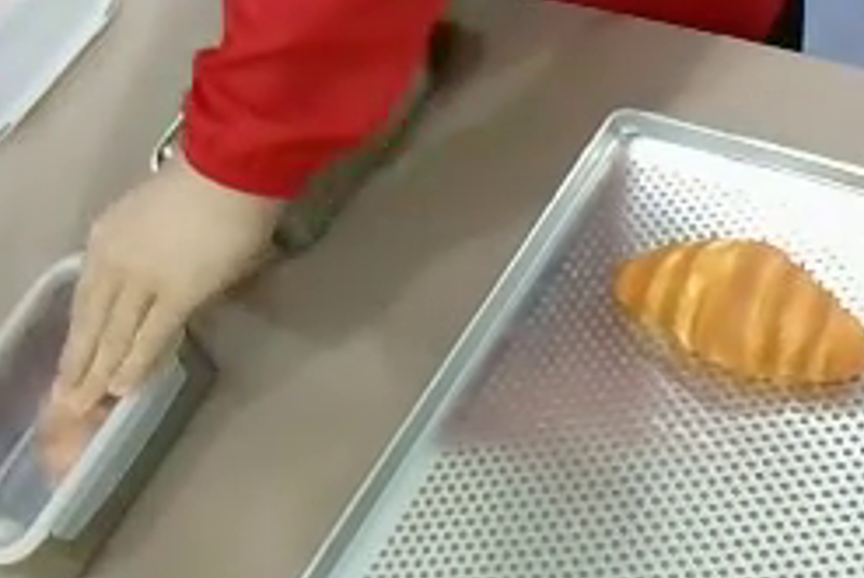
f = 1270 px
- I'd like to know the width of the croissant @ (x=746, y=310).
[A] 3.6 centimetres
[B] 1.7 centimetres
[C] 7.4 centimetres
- C
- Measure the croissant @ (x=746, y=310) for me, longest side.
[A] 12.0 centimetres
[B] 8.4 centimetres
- A
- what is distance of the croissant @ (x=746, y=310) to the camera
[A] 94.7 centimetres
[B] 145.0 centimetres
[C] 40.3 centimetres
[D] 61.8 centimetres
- D
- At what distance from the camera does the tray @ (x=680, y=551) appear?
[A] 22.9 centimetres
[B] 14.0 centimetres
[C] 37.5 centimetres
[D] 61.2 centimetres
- D
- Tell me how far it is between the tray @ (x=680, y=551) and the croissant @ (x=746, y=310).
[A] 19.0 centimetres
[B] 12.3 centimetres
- B
